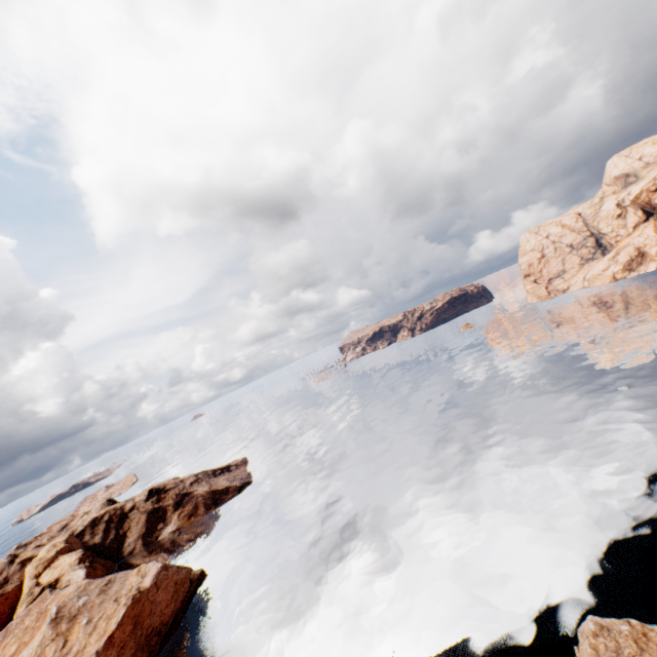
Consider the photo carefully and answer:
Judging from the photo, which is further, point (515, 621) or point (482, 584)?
point (482, 584)

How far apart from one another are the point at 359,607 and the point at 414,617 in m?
5.89

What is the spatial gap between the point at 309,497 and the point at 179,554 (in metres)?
25.7

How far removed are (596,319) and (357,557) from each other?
80.0 m

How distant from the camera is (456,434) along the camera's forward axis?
184ft

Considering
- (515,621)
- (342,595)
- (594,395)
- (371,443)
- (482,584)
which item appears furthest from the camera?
(371,443)

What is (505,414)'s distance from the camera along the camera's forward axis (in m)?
55.2

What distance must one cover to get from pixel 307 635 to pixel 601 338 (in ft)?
243

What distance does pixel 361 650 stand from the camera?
27.5 m

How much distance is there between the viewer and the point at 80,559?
57812 millimetres

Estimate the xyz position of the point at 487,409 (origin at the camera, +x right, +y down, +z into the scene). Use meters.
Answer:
(28.98, 14.73, 60.03)

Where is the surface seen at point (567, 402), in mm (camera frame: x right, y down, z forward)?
(36442, 11364, 50156)

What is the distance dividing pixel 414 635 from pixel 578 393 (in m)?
42.9

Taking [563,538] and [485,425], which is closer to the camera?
[563,538]

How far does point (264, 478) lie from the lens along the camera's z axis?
76.2m

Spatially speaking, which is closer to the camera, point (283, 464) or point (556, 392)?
point (556, 392)

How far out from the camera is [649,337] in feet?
193

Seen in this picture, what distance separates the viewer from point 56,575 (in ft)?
183

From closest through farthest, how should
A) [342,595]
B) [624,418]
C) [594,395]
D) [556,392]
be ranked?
[342,595] < [624,418] < [594,395] < [556,392]

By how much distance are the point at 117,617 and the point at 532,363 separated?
7938cm

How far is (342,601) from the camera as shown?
33281mm

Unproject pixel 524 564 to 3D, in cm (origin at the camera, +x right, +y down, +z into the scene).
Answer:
(1699, 2047, 2855)

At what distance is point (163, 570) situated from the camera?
40.5m
